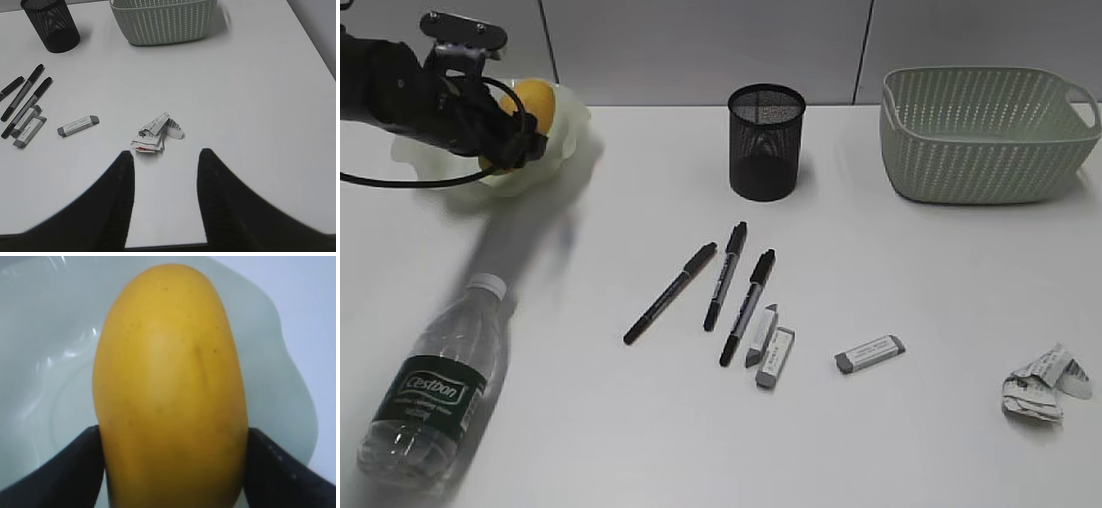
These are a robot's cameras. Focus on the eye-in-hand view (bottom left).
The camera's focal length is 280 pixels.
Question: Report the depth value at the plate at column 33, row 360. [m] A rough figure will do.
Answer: 0.22

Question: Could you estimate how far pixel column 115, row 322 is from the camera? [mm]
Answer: 95

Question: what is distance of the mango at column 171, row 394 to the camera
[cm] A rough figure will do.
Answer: 8

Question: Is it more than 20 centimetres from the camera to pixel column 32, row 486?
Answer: No.

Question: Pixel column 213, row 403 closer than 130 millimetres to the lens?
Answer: Yes.

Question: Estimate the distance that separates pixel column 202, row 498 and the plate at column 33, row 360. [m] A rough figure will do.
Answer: 0.18

